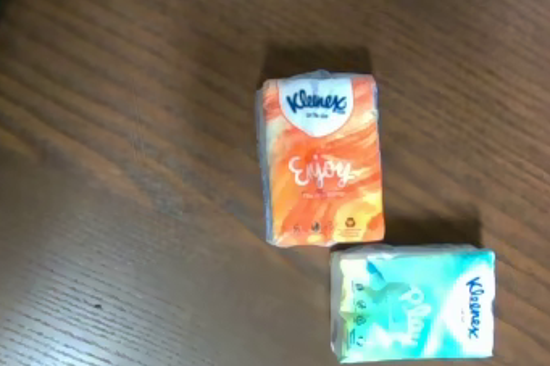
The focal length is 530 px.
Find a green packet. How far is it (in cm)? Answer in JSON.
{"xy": [412, 292], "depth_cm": 23.7}
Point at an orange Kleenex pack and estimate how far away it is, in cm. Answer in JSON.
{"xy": [318, 107], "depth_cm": 22.9}
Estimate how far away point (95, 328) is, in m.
0.26
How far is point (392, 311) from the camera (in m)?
0.24
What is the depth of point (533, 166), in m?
0.27
